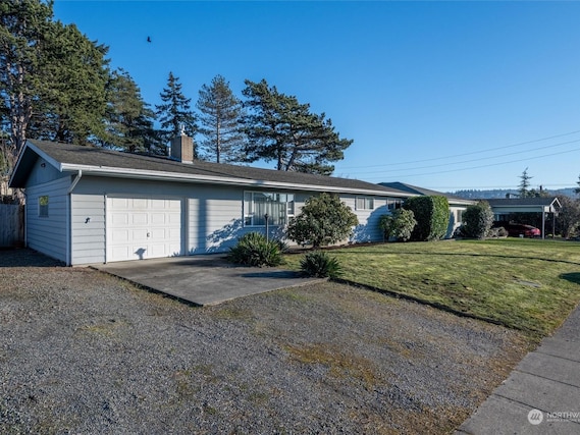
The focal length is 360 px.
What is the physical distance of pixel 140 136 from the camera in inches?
1162

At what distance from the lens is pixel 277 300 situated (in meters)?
6.23

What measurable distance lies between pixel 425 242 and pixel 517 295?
10.3 meters

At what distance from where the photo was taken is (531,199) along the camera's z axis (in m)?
33.2

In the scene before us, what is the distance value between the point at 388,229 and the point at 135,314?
1431cm

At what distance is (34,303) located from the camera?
5.51m

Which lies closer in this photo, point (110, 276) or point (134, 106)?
point (110, 276)

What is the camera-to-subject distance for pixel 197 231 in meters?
11.4

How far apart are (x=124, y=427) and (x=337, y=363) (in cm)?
222

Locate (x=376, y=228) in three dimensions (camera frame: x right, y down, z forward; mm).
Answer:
(4313, 558, 17936)

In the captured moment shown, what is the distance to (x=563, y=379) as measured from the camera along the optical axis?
3.99 metres

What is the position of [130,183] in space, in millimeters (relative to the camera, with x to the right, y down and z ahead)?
(-4471, -946, 9827)

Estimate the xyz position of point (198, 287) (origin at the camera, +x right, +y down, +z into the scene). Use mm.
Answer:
(-1758, 1344, 6737)

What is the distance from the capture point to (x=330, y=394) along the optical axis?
10.6 ft

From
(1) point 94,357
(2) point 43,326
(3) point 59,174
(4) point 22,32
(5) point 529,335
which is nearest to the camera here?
(1) point 94,357

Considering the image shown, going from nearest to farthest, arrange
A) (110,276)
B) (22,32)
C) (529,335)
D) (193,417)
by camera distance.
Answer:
(193,417), (529,335), (110,276), (22,32)

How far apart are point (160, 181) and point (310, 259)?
5.25 meters

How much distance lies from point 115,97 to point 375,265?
25.4m

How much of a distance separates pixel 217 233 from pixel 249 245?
2591mm

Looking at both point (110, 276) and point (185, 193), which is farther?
point (185, 193)

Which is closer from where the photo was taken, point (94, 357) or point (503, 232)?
point (94, 357)

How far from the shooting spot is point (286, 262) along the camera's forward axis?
32.7 feet

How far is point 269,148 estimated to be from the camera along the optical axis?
30.2 m
